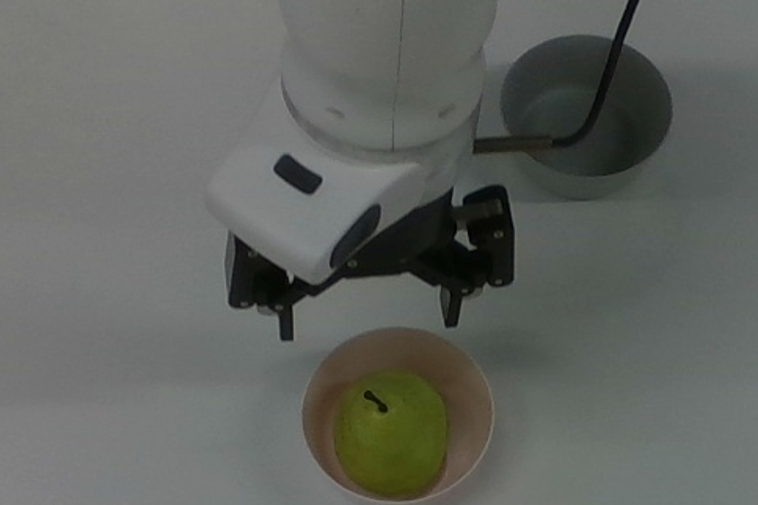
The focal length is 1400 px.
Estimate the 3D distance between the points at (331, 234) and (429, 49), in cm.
9.4
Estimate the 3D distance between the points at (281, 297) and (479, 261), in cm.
10.8
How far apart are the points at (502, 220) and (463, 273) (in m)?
0.051
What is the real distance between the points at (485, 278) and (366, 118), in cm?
20.0
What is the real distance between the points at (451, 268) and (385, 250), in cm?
8.3
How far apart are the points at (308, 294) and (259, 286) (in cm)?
2.9
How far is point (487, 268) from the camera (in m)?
0.741
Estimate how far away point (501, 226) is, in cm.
70.3
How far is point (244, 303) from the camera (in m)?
0.730
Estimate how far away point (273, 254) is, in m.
0.587
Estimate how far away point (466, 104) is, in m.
0.582
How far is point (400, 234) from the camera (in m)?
0.651
